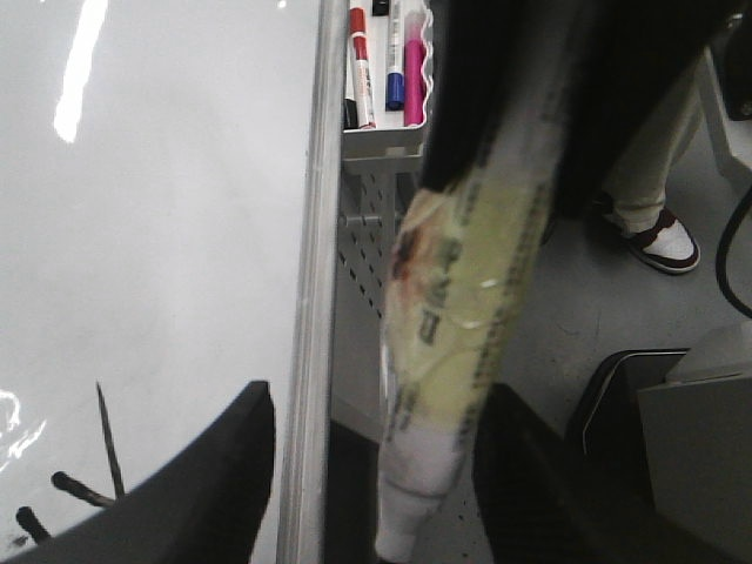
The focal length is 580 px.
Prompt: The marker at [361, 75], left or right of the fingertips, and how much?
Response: It comes to 0.007 m to the left.

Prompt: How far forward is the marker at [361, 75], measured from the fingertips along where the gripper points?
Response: The marker at [361, 75]: 0.440 m.

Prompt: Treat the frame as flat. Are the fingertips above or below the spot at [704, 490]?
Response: The fingertips appear above the spot at [704, 490] in the frame.

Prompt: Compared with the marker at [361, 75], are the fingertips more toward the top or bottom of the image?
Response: The fingertips are nearer the bottom of the image than the marker at [361, 75].

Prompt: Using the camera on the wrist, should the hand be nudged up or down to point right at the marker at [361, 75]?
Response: Move up in the image.

